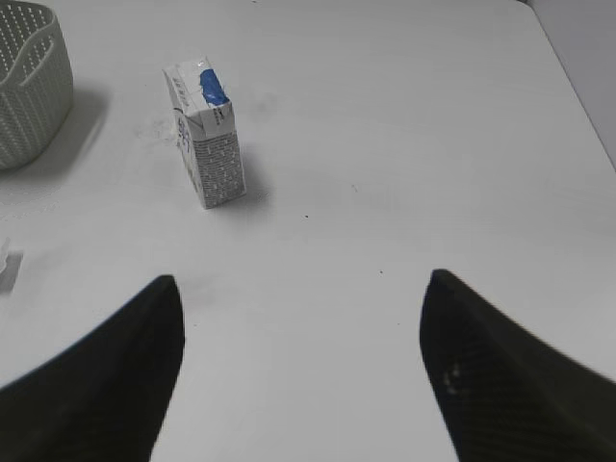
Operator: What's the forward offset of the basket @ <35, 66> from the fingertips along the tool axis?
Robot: 0.332 meters
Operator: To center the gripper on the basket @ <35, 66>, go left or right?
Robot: Left
